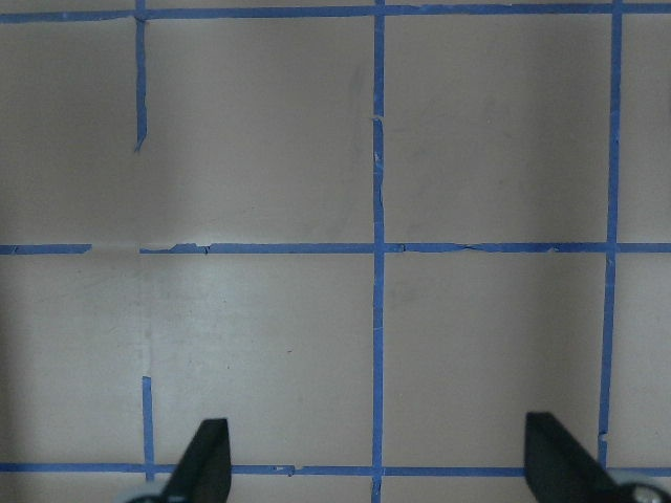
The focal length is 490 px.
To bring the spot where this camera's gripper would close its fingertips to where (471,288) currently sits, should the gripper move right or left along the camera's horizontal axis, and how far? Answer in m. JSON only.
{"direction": "right", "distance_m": 0.128}

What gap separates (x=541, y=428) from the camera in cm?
13.3

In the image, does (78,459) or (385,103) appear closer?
(385,103)

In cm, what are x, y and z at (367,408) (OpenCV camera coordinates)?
(3.2, 16.7, 52.0)

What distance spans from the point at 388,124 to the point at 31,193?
381 mm

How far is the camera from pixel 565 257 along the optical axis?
19.85 inches

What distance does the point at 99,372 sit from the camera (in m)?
0.524

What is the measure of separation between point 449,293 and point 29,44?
1.664ft

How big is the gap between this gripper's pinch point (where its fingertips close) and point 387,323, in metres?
0.356

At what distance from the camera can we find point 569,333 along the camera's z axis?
0.510m

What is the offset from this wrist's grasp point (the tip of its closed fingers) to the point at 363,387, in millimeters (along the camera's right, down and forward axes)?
(15, 87, 359)

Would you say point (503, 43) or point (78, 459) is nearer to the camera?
point (503, 43)

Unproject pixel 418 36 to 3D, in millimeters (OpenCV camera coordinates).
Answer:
(82, -218, 492)

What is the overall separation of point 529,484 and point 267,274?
395mm

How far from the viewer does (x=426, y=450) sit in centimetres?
52.2

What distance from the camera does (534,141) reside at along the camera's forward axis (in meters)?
0.497

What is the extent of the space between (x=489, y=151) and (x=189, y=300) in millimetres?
348

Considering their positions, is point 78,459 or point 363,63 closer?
point 363,63

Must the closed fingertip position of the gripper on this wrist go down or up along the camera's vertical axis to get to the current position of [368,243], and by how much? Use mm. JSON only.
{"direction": "up", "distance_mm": 66}

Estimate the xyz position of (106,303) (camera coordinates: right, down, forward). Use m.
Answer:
(-0.246, 0.055, 0.519)

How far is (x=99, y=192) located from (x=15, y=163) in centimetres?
9.4

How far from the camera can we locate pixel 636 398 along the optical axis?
0.513m

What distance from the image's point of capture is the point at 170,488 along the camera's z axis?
0.365 feet

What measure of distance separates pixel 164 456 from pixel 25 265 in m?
0.253

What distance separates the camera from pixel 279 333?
51.7 centimetres
